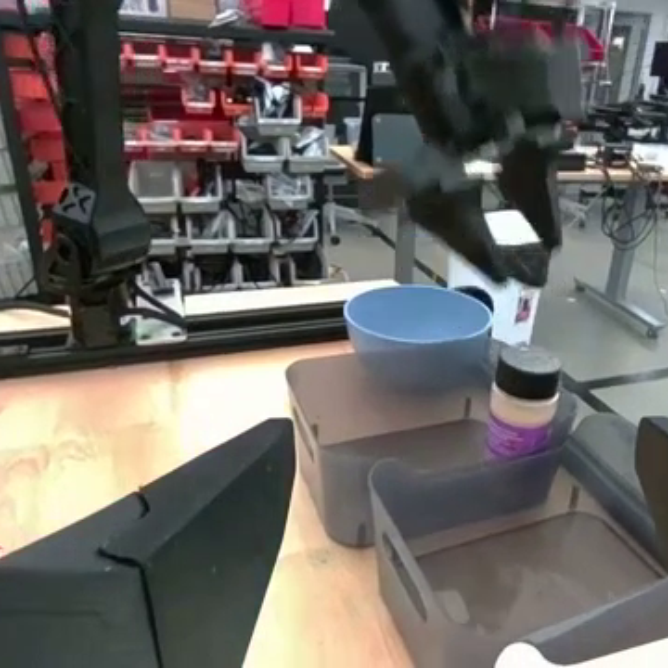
In this wrist-cam shot, is the purple label near 518,438 on the left or the right side of the fingers? -> right
Up or down, and how much, to bring the fingers in line with the purple label near 518,438 in the wrist camera picture? Roughly is fine. -> down by 0.16 m
